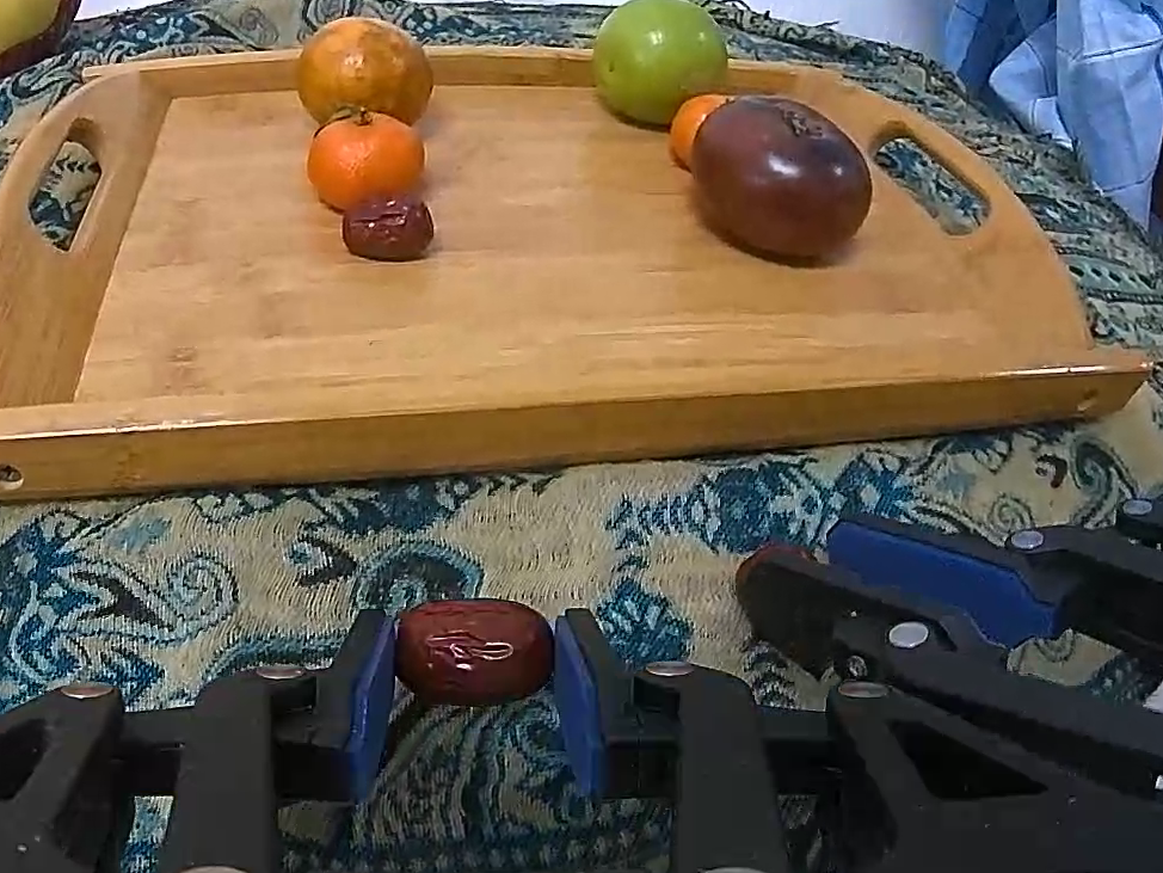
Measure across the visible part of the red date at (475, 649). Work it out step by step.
Physical span ~ 1.8 cm
Edges: (475, 600), (475, 705)
Apparent span = 705 - 600 = 105 px
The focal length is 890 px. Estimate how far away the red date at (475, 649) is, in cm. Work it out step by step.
Depth = focal length * physical span / apparent span = 890 * 1.8 / 105 = 15.3 cm
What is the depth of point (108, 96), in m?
0.329
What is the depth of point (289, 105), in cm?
37.2
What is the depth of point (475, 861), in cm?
16.0
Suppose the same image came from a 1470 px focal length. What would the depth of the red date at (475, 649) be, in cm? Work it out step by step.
Depth = focal length * physical span / apparent span = 1470 * 1.8 / 105 = 25.2 cm
